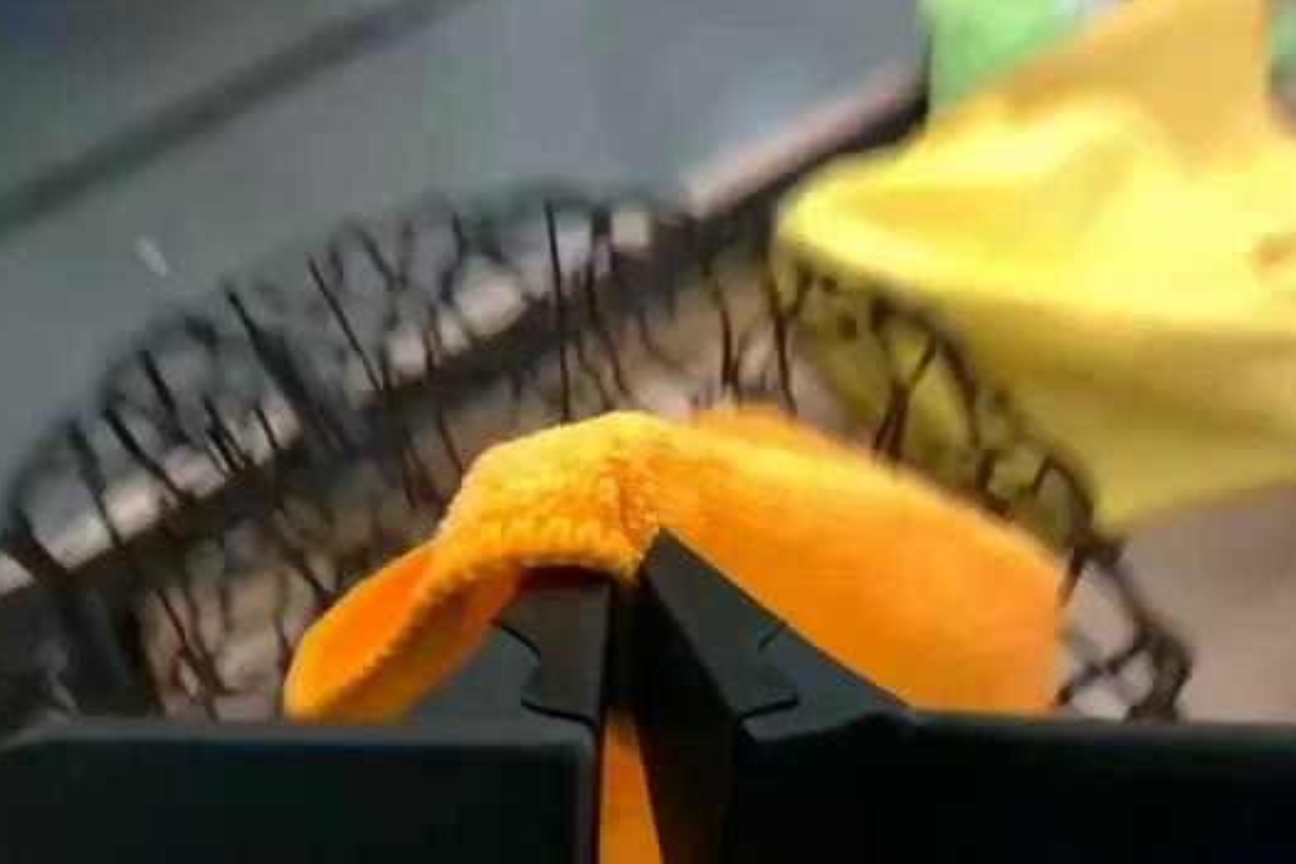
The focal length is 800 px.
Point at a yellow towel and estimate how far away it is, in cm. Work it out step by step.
Pixel: (1097, 213)
Endpoints: (1003, 79), (1248, 490)
Apparent size = √((1248 - 1003)² + (490 - 79)²) = 478 px
Physical size ≈ 17.8 cm
Distance from the camera = focal length × physical size / apparent size = 800 × 17.8 / 478 = 29.8 cm
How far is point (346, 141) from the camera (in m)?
1.560
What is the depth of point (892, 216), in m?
0.306
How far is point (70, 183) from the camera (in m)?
1.625
